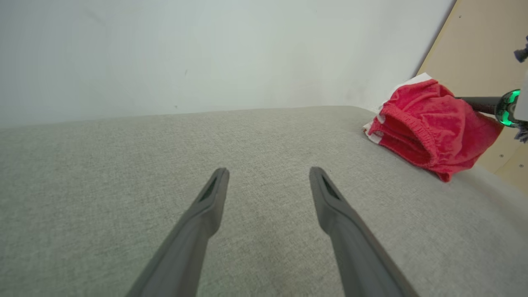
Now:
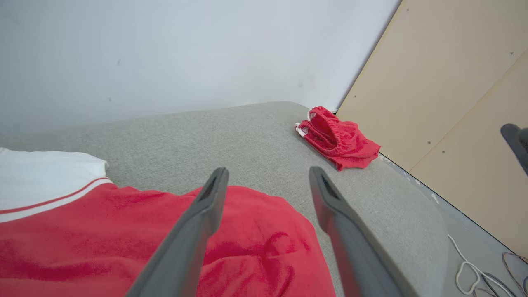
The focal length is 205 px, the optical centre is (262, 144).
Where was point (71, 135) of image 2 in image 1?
[148, 125]
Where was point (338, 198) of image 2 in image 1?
on the gripper
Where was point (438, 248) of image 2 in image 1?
out of view
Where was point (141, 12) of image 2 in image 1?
[203, 26]
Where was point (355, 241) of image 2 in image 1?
on the gripper
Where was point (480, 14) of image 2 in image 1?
out of view
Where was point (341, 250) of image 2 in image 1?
on the gripper
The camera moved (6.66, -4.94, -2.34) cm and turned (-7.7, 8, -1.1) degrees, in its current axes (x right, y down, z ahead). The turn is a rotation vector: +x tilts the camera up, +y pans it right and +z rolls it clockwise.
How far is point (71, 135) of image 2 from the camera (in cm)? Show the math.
Match in image 1: (148, 125)
Lens distortion: small
Without the rotation = (148, 125) rotated by (7.7, -8, 1.1) degrees = (104, 91)
Parallax in y = 91 − 135 = -44 px
Pixels from centre = 91 − 144 = -53 px
Depth = (focal length × move down − pixels from centre × move ahead) ÷ parallax = (205 × (-4.94) − (-53) × (-2.34)) ÷ (-44) = (-1012.7 − 124.02) ÷ (-44) = -1136.72 ÷ (-44) = 25.8 cm
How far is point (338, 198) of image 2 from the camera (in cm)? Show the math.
Match in image 1: it moves with the camera, so can't triangulate
Depth ≈ 7.9 cm
